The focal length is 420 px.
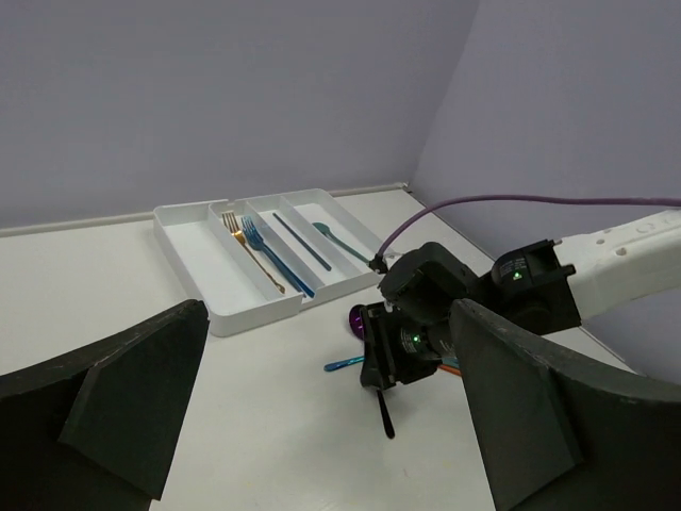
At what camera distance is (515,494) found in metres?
0.09

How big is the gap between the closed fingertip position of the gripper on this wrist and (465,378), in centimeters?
5.2

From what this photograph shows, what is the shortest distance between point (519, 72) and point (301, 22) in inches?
17.92

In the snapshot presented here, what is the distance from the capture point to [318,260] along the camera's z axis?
0.74m

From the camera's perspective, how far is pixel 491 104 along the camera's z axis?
902 millimetres

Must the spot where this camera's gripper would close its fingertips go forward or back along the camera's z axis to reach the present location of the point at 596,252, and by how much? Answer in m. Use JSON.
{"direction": "forward", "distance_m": 0.200}

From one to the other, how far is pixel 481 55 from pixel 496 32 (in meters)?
0.05

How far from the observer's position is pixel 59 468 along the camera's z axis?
7.7cm

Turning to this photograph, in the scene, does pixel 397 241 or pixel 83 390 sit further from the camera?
pixel 397 241

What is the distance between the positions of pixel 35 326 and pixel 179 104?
1.241 feet

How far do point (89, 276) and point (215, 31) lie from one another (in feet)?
1.32

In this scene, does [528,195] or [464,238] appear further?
[464,238]

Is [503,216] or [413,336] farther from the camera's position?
[503,216]

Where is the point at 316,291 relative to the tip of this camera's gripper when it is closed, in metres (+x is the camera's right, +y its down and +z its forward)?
(-0.035, 0.029, 0.487)

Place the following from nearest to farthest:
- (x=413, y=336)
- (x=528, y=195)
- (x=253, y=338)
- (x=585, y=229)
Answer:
(x=413, y=336) → (x=253, y=338) → (x=585, y=229) → (x=528, y=195)

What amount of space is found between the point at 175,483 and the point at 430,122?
3.000 ft

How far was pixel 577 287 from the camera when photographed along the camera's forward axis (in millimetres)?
351

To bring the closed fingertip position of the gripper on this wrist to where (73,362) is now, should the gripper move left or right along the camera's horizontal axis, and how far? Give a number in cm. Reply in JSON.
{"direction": "left", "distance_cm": 5.3}

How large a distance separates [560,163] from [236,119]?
2.035ft

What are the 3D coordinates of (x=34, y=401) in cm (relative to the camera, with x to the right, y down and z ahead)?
(-5.4, 2.4, 7.1)

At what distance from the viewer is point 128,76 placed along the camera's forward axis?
23.12 inches

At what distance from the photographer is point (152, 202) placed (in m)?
0.73

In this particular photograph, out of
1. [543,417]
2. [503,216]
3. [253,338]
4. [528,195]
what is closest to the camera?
[543,417]

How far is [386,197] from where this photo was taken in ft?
3.34

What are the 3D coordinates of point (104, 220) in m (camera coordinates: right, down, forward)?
(-0.392, -0.067, 0.679)

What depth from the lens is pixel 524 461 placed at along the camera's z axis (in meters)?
0.09

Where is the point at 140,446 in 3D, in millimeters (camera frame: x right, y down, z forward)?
(-52, 47, 106)
